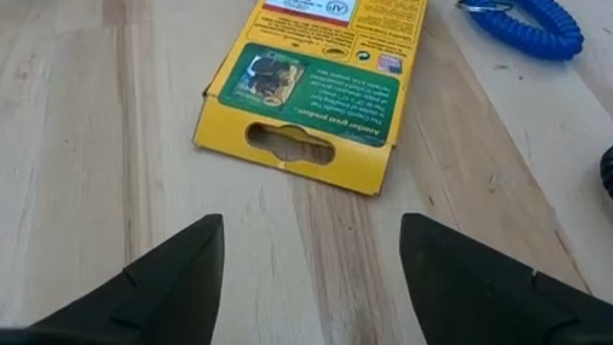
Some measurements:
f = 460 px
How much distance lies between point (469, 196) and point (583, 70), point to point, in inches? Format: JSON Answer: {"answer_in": 3.5}
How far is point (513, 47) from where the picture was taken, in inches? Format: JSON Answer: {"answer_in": 8.1}
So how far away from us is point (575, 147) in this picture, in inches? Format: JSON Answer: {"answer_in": 7.0}
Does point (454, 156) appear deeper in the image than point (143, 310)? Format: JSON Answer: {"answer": true}
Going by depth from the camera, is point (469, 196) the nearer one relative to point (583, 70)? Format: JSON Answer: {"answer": true}
